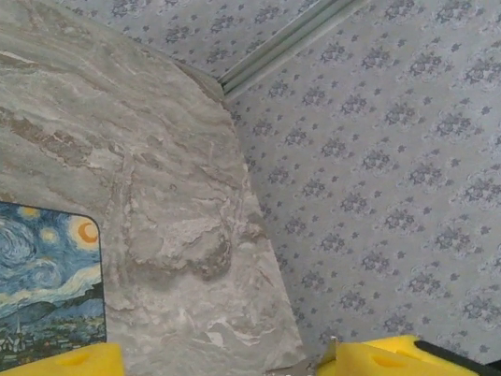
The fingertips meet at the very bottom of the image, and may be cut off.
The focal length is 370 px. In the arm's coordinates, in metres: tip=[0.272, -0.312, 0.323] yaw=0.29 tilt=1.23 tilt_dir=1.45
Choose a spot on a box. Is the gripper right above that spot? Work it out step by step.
Box: pixel (9, 281)
Going straight down, the gripper lands: left of the image
Error right in the image ≈ 0.006 m
Error up in the image ≈ 0.095 m
Image right, in the arm's axes = (cos(yaw), sin(yaw)) = (cos(0.29), sin(0.29)) = (0.958, 0.286)
Image up, in the arm's axes = (-sin(yaw), cos(yaw)) = (-0.286, 0.958)
Move = error right × image right + error up × image up = 0.006 × (0.958, 0.286) + 0.095 × (-0.286, 0.958) = (-0.021, 0.093) m
New position = tip + move = (0.272, -0.312) + (-0.021, 0.093) = (0.251, -0.219) m
Distance to move = √((-0.021)² + 0.093²) = 0.095 m
Lined up (within 0.02 m)? 0.095 ≥ 0.02, so no
